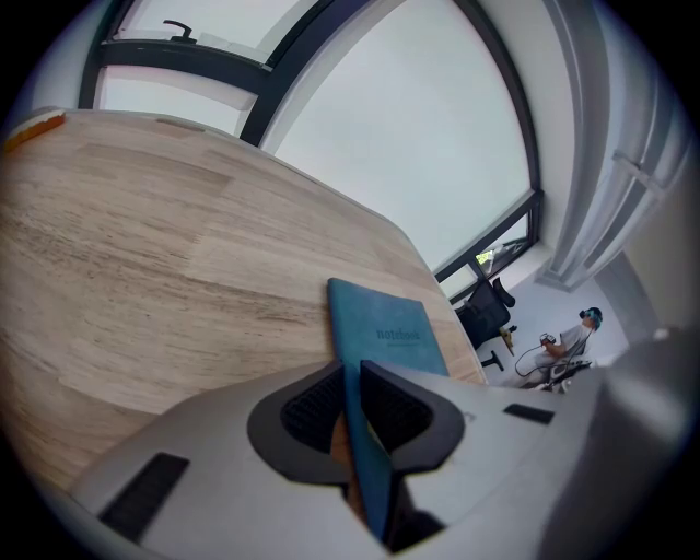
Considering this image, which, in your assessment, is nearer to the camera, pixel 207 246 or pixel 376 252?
pixel 207 246

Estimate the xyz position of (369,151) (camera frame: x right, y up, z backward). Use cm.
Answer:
(8.9, 58.4, -63.3)

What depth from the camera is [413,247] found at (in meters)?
0.52

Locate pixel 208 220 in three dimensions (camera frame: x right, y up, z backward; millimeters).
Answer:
(-119, 51, -110)

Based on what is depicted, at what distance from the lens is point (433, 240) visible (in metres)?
1.18

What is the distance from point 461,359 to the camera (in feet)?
0.81

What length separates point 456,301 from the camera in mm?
1970

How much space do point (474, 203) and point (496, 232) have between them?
1.425 feet

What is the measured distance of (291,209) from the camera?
0.648ft

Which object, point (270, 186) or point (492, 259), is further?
point (492, 259)

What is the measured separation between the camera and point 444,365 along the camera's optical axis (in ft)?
0.57

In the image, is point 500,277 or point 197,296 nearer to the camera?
point 197,296

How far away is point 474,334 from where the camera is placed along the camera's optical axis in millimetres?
1366

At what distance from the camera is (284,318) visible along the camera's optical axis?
0.356ft

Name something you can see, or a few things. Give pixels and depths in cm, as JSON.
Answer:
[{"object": "notebook", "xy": [385, 334], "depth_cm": 14.7}]

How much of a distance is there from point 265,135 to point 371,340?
2.400ft

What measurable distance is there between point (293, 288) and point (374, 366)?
0.276ft

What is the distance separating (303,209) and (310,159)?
598mm
